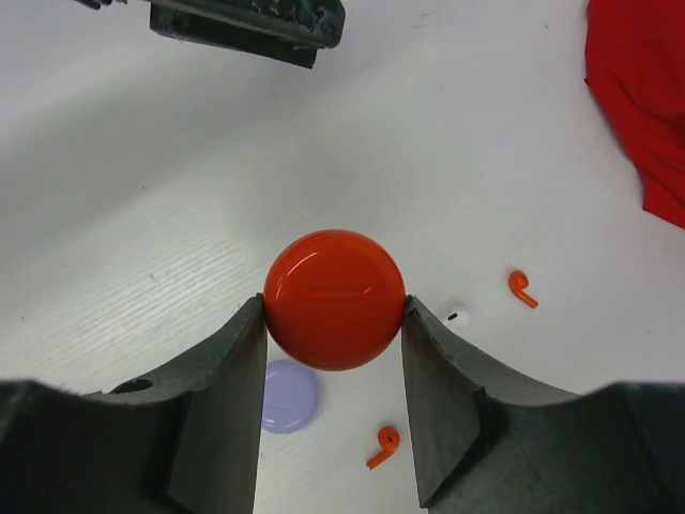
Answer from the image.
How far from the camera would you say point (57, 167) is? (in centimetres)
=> 31.2
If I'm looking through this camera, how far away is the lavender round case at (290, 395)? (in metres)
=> 0.281
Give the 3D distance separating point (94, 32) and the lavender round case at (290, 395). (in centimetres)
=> 32.5
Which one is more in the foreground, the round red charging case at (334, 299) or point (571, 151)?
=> round red charging case at (334, 299)
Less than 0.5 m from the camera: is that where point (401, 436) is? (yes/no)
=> Yes
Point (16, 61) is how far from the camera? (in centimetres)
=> 32.4
